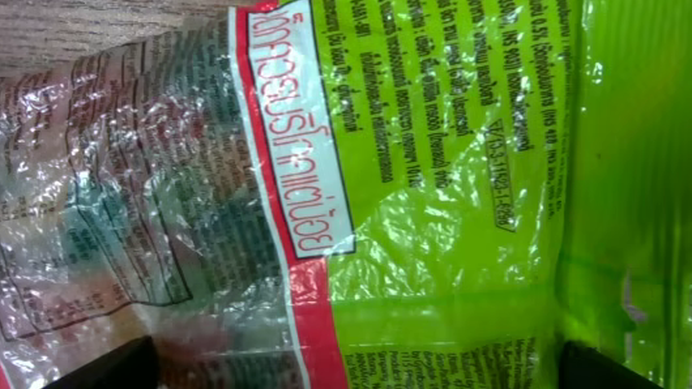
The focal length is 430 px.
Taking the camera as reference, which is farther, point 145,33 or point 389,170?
point 145,33

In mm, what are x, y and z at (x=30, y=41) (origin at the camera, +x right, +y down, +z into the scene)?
(-78, -38, 107)

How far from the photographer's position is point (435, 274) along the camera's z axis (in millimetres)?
81

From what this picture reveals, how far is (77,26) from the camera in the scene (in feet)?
0.345

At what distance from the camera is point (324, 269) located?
8.4 centimetres

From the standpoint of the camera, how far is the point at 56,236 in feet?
0.293

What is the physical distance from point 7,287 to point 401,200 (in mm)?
87

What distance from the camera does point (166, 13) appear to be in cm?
10.2

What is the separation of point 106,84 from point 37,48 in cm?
3.4

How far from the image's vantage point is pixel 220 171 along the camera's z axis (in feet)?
0.273

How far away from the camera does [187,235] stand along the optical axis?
0.285 ft

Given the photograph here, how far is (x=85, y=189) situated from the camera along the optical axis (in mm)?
87

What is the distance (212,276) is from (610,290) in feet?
0.285

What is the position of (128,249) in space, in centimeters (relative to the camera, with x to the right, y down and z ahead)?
(-4.5, 1.2, 8.9)

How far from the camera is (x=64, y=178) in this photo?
0.289 feet

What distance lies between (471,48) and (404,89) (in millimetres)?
14

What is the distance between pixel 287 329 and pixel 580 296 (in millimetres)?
63

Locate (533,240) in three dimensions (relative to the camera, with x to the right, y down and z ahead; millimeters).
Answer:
(37, 9, 81)
